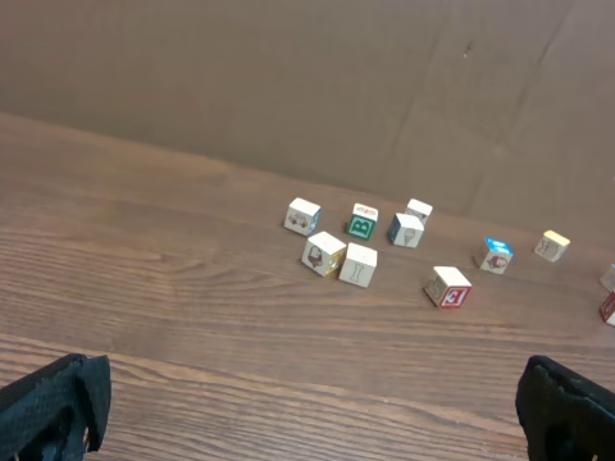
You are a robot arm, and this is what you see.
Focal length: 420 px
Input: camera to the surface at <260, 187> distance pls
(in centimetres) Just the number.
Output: 56.0
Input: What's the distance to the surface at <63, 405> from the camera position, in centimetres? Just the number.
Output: 8.4
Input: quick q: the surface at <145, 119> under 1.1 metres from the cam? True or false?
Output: True
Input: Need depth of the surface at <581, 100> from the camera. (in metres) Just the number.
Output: 0.572
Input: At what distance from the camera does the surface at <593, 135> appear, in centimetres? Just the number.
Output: 59.7
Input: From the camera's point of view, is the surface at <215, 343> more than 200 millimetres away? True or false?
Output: True
